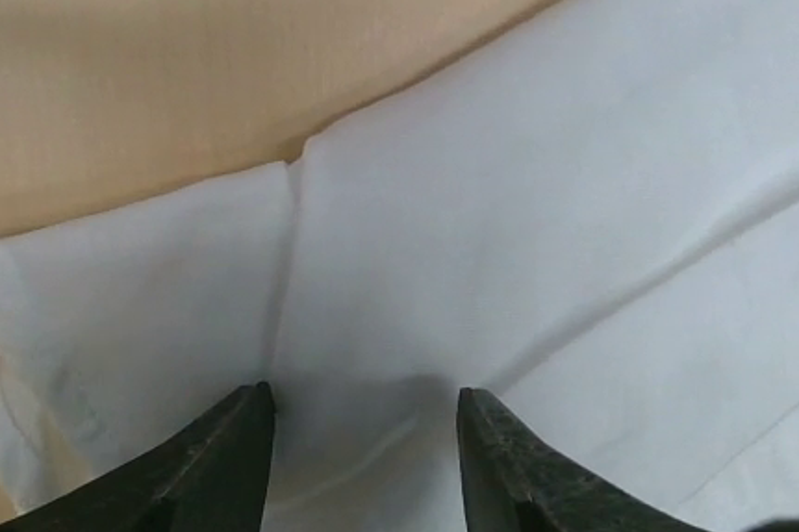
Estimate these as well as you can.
Question: Give me the fingertip distance to the cloth @ (668, 219). Answer in centimetres.
Answer: 7.6 centimeters from the fingertips.

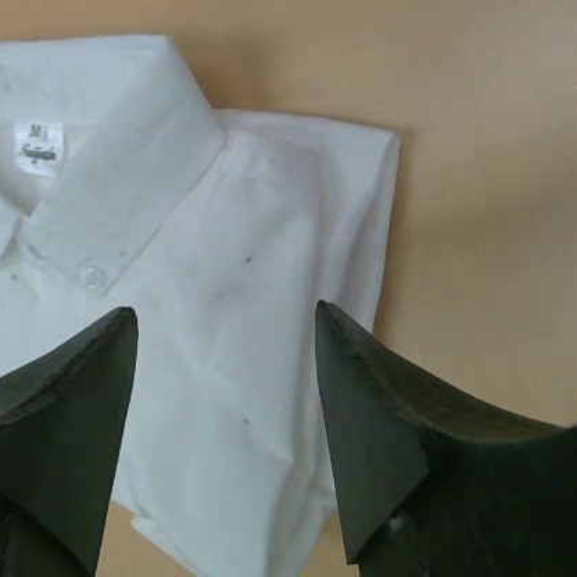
Question: Give me the fingertip distance to the white shirt @ (183, 212). Answer in centimetres.
Answer: 9.7 centimeters from the fingertips.

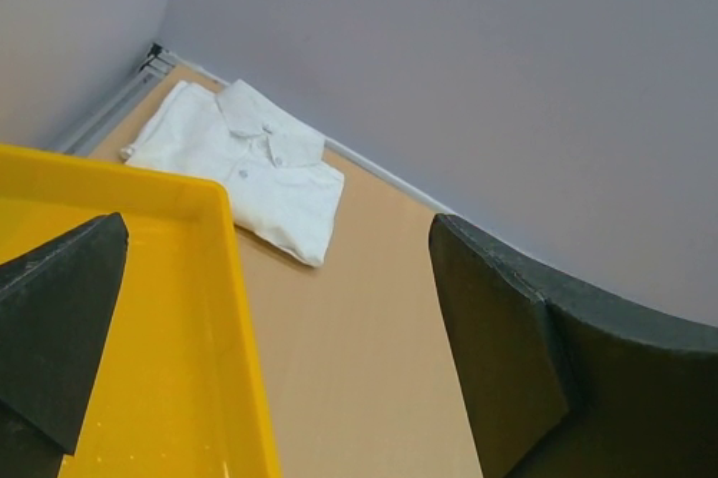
Question: Give me the fingertip distance to the tray @ (175, 428). Answer in centimetres.
Answer: 39.2 centimeters from the fingertips.

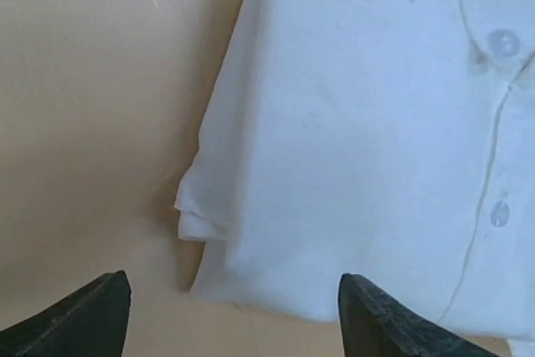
Question: Give me the fingertip distance to the button @ (503, 42). Answer in centimetres.
Answer: 13.7 centimeters from the fingertips.

